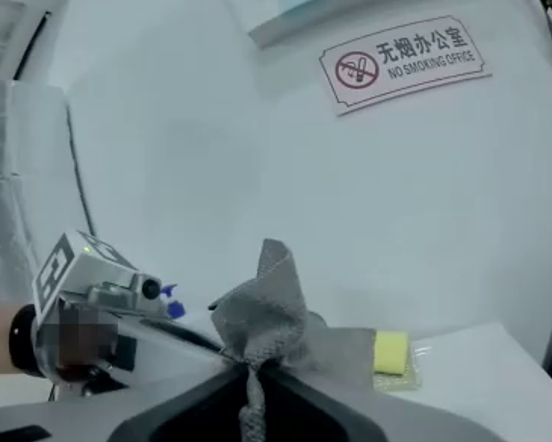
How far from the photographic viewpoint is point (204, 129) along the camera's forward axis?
16.10 inches

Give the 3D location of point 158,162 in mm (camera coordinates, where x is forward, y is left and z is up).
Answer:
(449, 250, 129)

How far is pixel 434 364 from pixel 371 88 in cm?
41.1

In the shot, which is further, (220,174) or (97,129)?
(97,129)

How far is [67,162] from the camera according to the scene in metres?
0.512

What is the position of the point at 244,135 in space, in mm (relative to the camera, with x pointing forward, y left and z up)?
(387, 54, 150)

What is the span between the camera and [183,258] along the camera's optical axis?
449 mm

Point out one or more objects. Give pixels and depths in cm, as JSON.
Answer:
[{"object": "grey woven cloth", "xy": [265, 303], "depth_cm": 10.2}, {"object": "yellow sponge", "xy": [390, 351], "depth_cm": 25.9}]

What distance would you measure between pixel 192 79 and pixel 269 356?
49.6 centimetres

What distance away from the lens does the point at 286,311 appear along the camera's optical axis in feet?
0.334

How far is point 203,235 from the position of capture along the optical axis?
1.407 ft

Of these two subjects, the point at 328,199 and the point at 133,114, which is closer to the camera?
the point at 328,199

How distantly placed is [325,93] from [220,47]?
0.231 metres

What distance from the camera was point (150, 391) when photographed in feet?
0.212

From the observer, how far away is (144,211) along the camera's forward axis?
0.472 m

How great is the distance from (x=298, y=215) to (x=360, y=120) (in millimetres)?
176

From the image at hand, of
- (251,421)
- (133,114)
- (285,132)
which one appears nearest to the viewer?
(251,421)

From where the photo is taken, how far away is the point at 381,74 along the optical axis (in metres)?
0.311
